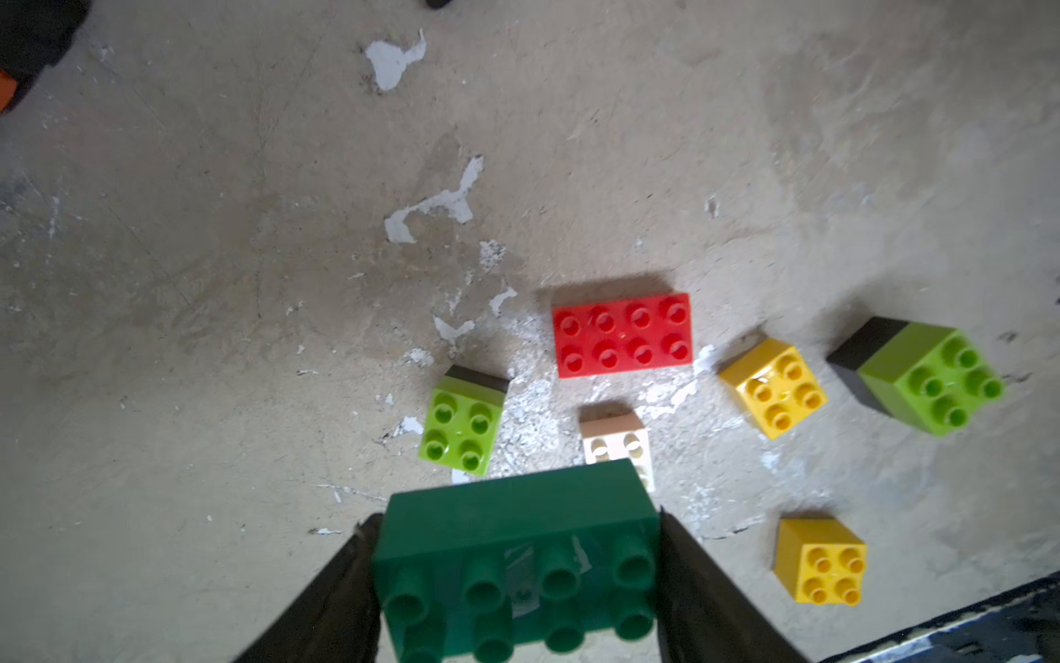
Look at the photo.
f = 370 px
Prompt: Find the distance between the long dark green brick at pixel (517, 574) and the camera. I need it in centimetres.
Response: approx. 7.9 cm

Prompt: How far from the camera would you say the tabletop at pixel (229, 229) is (centimetres)?
Response: approx. 19.3 cm

Prompt: Please, the length of the red brick at pixel (621, 334) (centimetres)?
Response: approx. 6.3 cm

Prompt: What is the depth value of the red brick at pixel (621, 334) (centimetres)?
Response: approx. 17.4 cm

